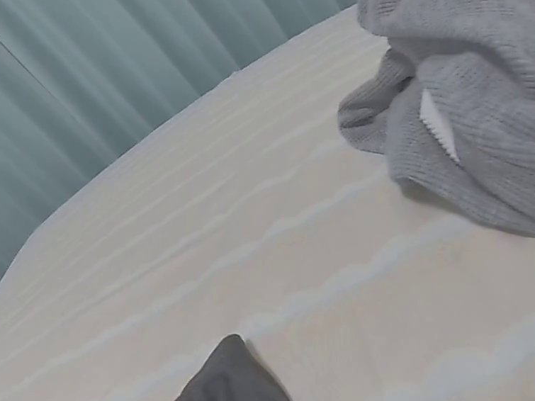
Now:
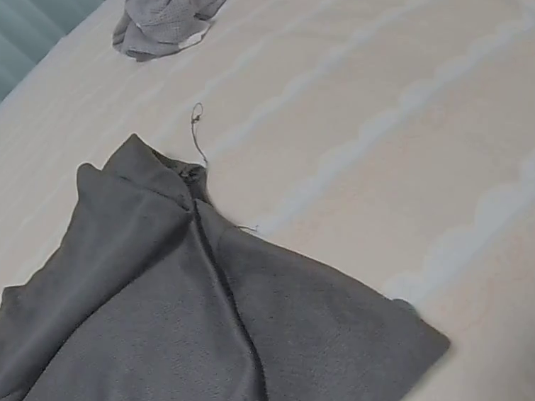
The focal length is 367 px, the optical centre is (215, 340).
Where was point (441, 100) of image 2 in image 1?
out of view
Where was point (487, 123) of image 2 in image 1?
out of view
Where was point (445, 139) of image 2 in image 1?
out of view
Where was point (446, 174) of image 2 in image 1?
out of view
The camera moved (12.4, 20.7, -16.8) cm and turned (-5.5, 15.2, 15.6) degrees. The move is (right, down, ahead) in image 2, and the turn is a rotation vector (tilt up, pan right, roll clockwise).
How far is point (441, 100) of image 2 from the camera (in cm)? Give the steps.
In image 1: out of view, so can't triangulate
Depth by eye: about 14.4 cm
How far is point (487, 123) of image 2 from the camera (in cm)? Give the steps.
In image 1: out of view, so can't triangulate
Depth by eye: about 12.8 cm
